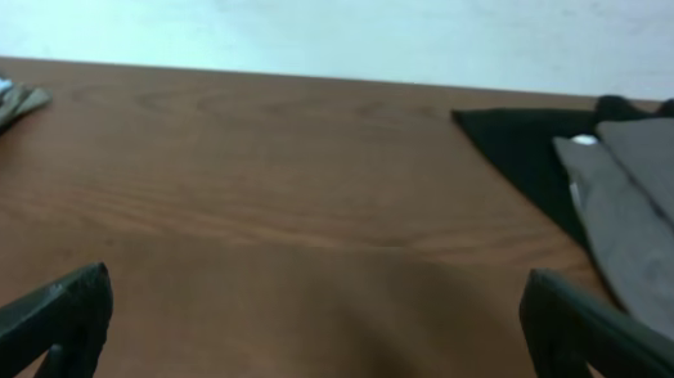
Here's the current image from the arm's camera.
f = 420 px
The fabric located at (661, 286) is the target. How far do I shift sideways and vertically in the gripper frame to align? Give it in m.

Right by 0.294 m, then down by 0.183 m

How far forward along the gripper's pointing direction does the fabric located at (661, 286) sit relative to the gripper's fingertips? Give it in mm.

~202 mm

